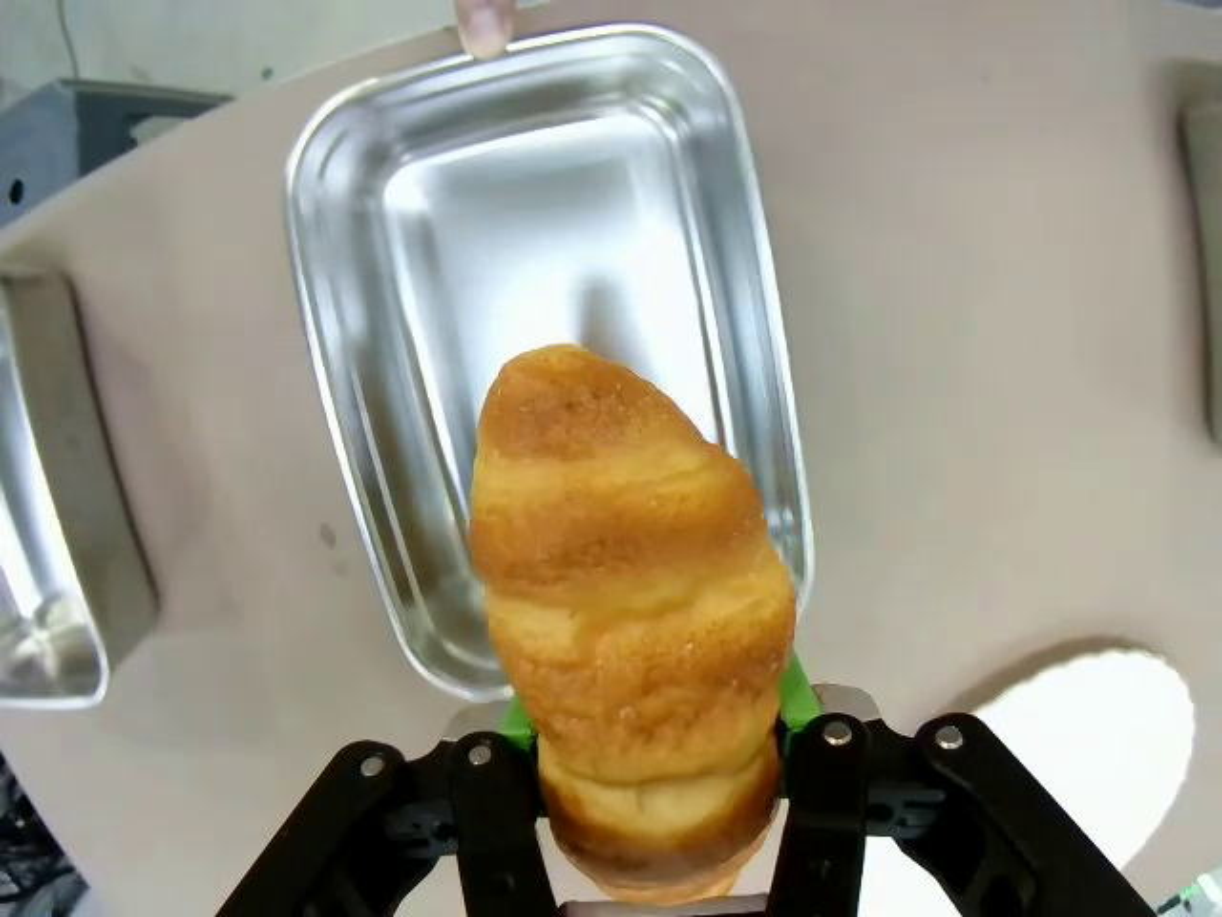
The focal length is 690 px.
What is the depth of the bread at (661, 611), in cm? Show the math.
Real span ≈ 4.7 cm
Edge pixels: (502, 662), (786, 572)
Span in the image = √((786 - 502)² + (662 - 572)²) = 298 px
Distance from the camera = focal length · real span / span in the image = 690 · 4.7 / 298 = 10.9 cm
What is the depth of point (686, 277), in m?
0.22
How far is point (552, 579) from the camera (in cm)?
10.1
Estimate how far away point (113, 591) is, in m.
0.22
